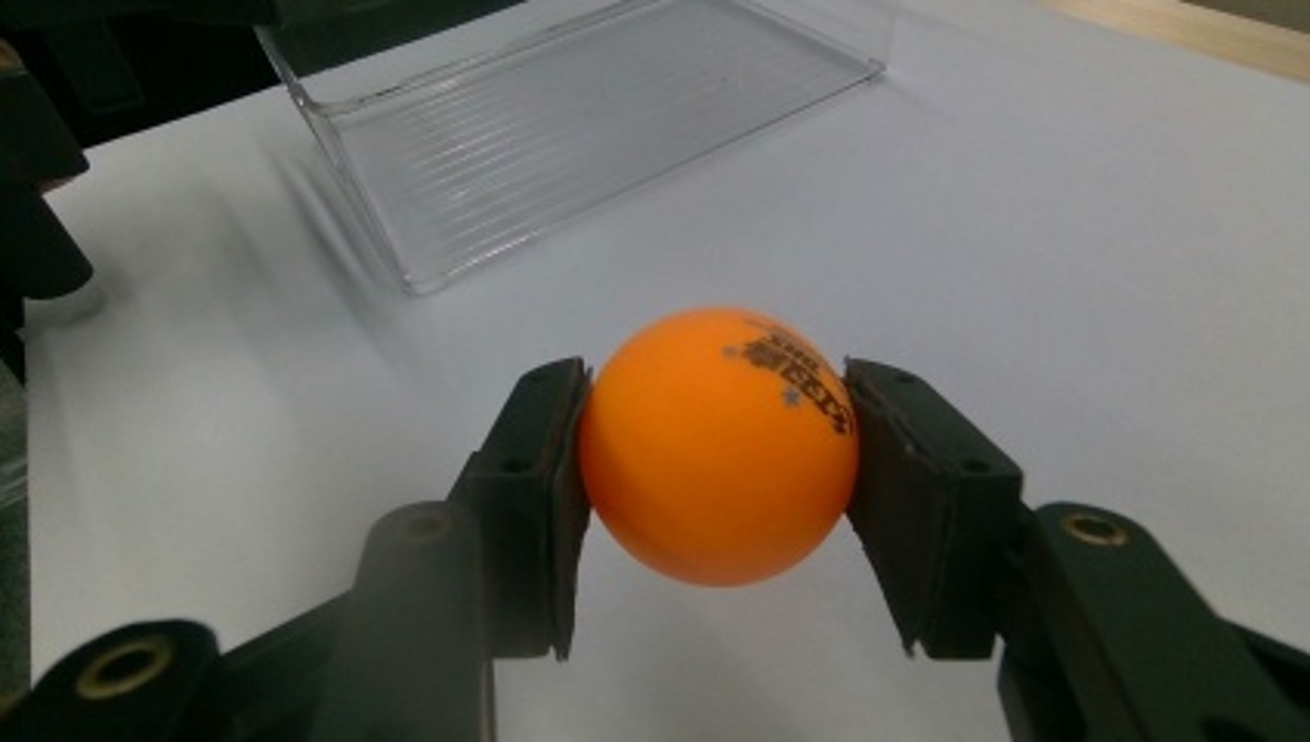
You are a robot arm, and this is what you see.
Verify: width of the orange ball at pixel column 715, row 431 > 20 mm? yes
